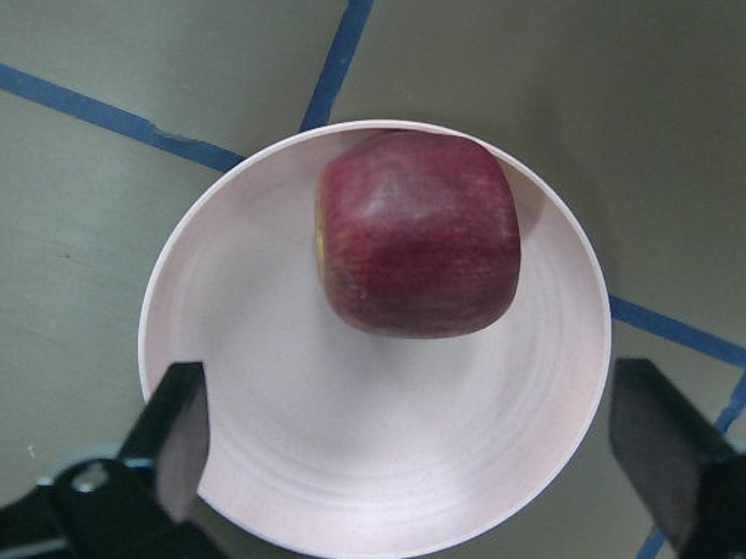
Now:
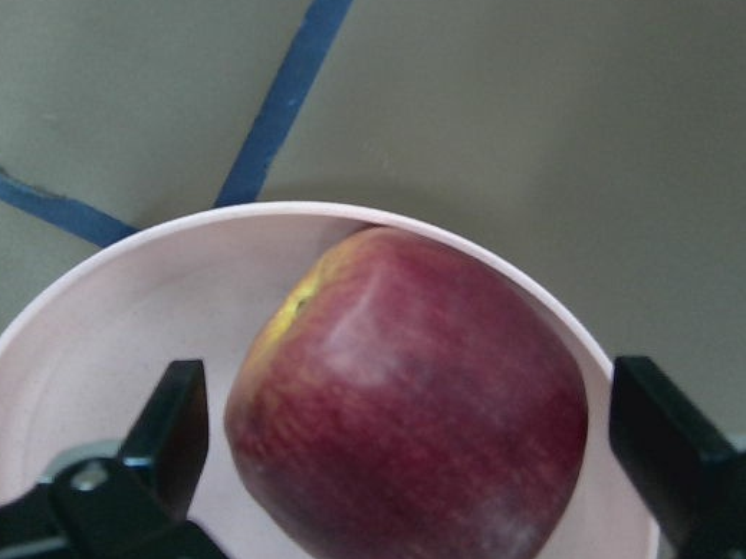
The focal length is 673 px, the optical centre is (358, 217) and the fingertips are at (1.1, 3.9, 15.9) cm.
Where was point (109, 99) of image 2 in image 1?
[221, 71]
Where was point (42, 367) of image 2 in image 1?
[194, 253]
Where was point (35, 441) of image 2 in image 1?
[189, 308]
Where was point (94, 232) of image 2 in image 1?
[217, 162]
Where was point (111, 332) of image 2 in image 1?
[234, 228]
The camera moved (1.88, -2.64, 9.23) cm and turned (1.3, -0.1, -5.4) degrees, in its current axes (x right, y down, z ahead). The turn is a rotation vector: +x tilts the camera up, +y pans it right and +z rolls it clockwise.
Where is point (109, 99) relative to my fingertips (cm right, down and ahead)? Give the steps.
In image 1: (221, 71)
Lens distortion: small
Corrected for the turn = (221, 71) rotated by (-1.3, 0.1, 5.4) degrees = (236, 75)
Parallax in x = 236 - 109 = 127 px
Pixels from centre = 236 - 358 = -122 px
Depth = (focal length * move right - pixels from centre * move ahead) / parallax = (673 * 1.88 - (-122) * 9.23) / 127 = (1265.24 - (-1126.06)) / 127 = 2391.3 / 127 = 18.8 cm
Right of the camera = (x - centre x) * depth / focal length = (109 - 358) * 18.8 / 673 = -7.0 cm
Down from the camera = (y - centre y) * depth / focal length = (99 - 217) * 18.8 / 673 = -3.3 cm
From the fingertips = (right, down, depth) - fingertips = (-7.0, -3.3, 18.8) - (1.1, 3.9, 15.9) = (-8.1, -7.2, 2.9) cm
Between the fingers? no
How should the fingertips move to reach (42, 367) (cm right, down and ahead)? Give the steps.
In image 1: (194, 253)
Lens distortion: small
Corrected for the turn = (194, 253) rotated by (-1.3, 0.1, 5.4) degrees = (192, 253)
Parallax in x = 192 - 42 = 150 px
Pixels from centre = 192 - 358 = -166 px
Depth = (focal length * move right - pixels from centre * move ahead) / parallax = (673 * 1.88 - (-166) * 9.23) / 150 = (1265.24 - (-1532.18)) / 150 = 2797.42 / 150 = 18.6 cm
Right of the camera = (x - centre x) * depth / focal length = (42 - 358) * 18.6 / 673 = -8.7 cm
Down from the camera = (y - centre y) * depth / focal length = (367 - 217) * 18.6 / 673 = 4.1 cm
From the fingertips = (right, down, depth) - fingertips = (-8.7, 4.1, 18.6) - (1.1, 3.9, 15.9) = (-9.8, 0.2, 2.7) cm
Between the fingers? no
